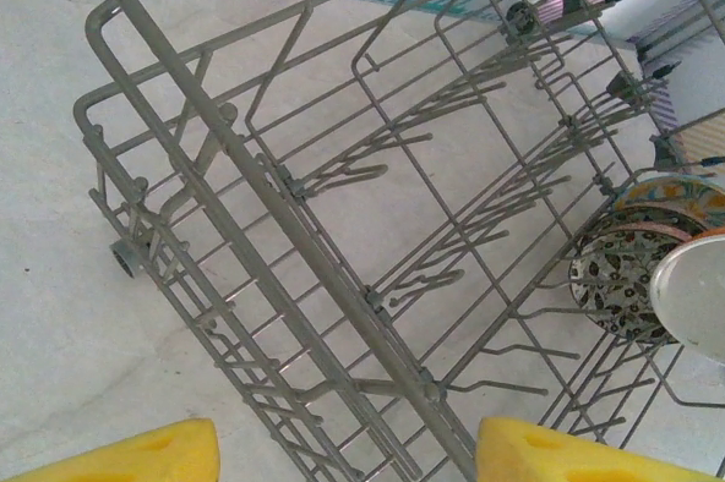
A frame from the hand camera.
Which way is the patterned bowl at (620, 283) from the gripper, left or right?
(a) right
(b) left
(a)
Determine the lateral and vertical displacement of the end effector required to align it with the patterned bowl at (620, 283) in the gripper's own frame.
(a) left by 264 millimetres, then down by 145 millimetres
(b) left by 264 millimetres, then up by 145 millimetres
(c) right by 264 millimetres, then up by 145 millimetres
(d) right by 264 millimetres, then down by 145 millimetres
(d)
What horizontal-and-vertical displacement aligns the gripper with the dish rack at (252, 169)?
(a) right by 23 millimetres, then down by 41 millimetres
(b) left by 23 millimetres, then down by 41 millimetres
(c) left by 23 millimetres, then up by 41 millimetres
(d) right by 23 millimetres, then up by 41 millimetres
(c)
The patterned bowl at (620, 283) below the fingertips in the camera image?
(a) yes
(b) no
(b)
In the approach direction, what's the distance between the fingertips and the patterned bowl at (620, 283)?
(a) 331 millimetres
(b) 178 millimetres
(a)
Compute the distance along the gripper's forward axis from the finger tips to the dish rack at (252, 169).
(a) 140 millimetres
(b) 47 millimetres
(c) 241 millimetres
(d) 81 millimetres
(b)
